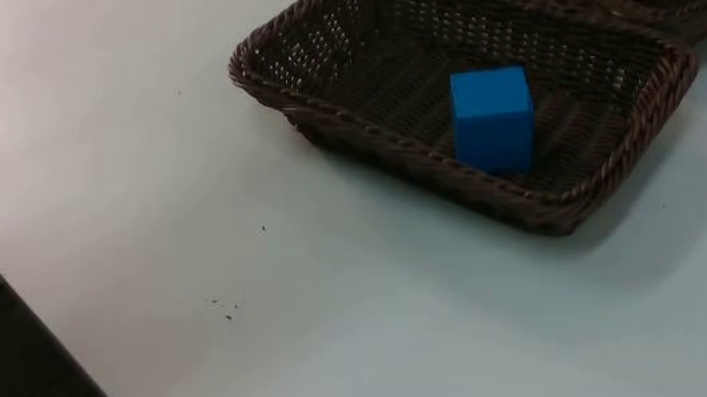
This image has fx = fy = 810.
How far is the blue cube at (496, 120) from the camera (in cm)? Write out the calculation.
True span ≈ 5.0 cm
Endpoints: (455, 124), (532, 118)
Apparent span = √((532 - 455)² + (124 - 118)²) = 77 px
Distance = focal length × true span / apparent span = 810 × 5.0 / 77 = 52.6 cm
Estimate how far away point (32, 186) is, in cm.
59.6
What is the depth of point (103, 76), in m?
0.68
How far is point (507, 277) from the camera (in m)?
0.52
